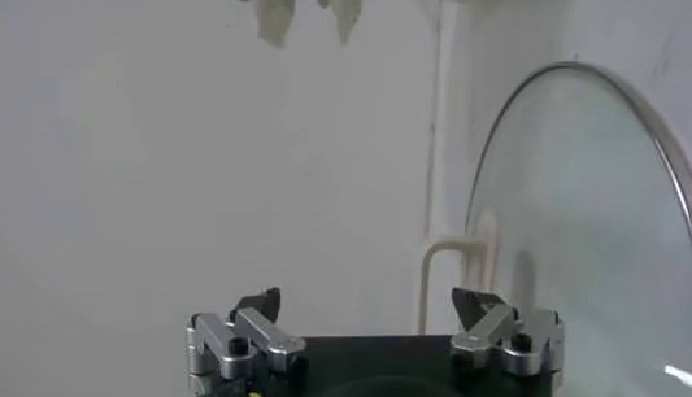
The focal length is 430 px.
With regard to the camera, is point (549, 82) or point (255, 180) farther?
point (255, 180)

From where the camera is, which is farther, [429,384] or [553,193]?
[553,193]

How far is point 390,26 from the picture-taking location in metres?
0.627

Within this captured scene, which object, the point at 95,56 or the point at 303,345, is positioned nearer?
the point at 303,345

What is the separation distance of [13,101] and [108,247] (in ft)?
0.864

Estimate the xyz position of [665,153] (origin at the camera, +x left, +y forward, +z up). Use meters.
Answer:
(-0.118, 0.156, 0.016)

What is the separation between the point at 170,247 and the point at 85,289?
15.2 cm

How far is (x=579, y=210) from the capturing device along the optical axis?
0.214 metres

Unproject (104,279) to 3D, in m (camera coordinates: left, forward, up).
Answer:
(0.375, 0.658, -0.126)

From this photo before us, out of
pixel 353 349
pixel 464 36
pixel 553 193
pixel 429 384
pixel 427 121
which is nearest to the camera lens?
pixel 429 384

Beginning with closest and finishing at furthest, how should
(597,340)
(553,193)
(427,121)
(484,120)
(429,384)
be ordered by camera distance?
(429,384)
(597,340)
(553,193)
(484,120)
(427,121)

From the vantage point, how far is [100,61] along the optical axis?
64.0cm

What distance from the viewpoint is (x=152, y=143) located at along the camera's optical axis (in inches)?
25.43

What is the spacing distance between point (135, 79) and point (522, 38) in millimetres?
564

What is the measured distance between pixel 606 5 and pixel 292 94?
0.489 m

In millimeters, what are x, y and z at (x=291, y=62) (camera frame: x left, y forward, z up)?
(81, 635, 202)

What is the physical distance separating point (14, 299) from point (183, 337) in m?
0.269

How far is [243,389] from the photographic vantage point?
5.50 inches

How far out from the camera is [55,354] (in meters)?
0.664

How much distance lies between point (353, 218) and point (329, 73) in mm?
220

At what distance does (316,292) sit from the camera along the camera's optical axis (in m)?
0.653

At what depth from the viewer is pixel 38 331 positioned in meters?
0.660

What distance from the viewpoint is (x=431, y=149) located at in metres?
0.631
